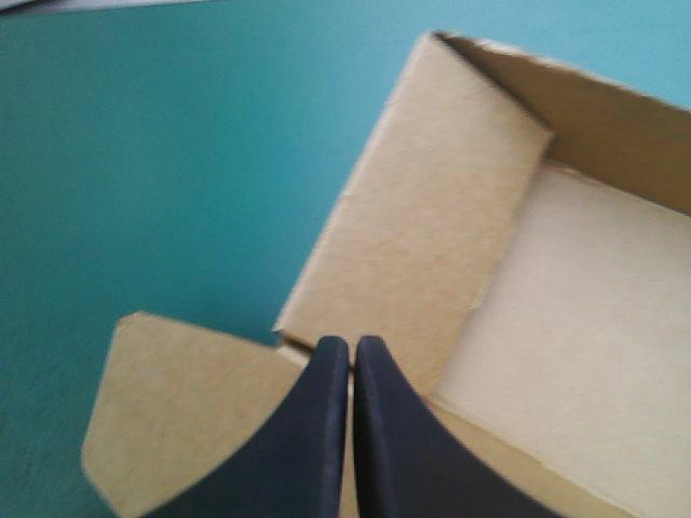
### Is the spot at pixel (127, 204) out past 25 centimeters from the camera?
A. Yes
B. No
A.

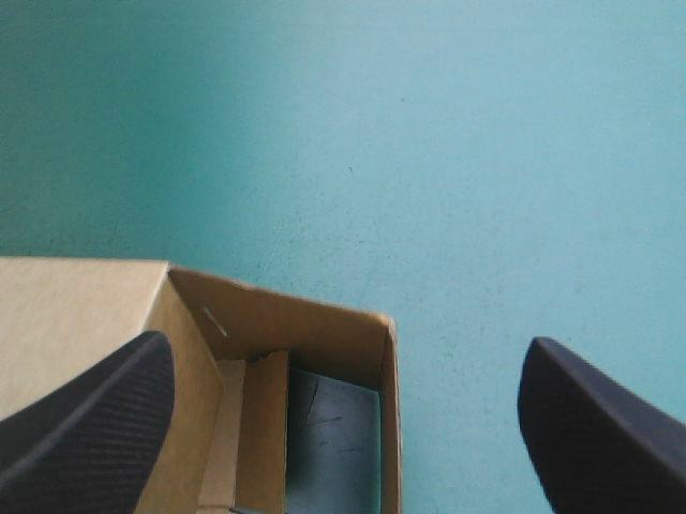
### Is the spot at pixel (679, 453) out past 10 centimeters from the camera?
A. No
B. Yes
A.

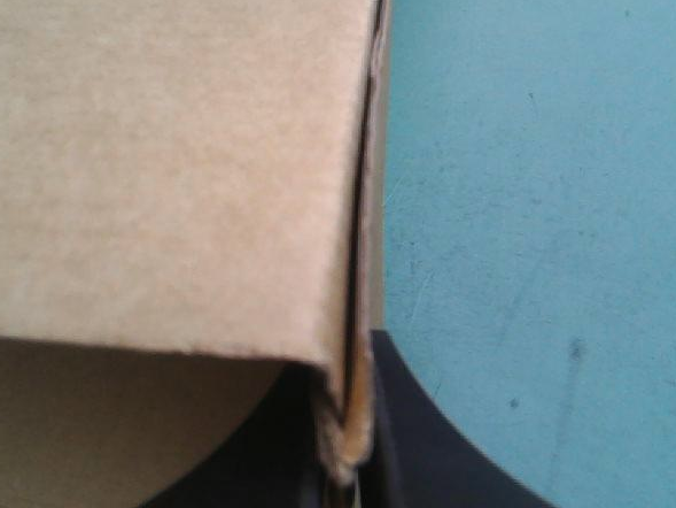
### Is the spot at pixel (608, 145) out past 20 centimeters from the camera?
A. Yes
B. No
A.

